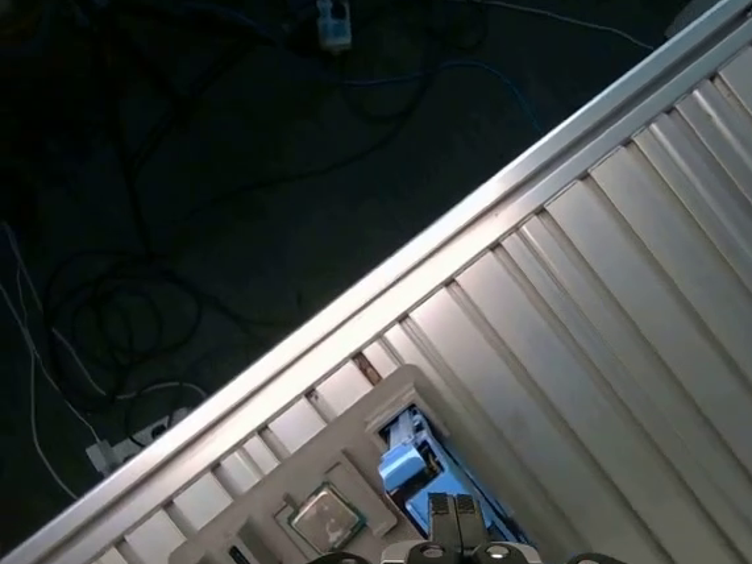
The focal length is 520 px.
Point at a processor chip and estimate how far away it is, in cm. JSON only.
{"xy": [325, 521], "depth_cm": 32.6}
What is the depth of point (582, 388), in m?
0.356
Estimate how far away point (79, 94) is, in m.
1.152
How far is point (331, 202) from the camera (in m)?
1.173
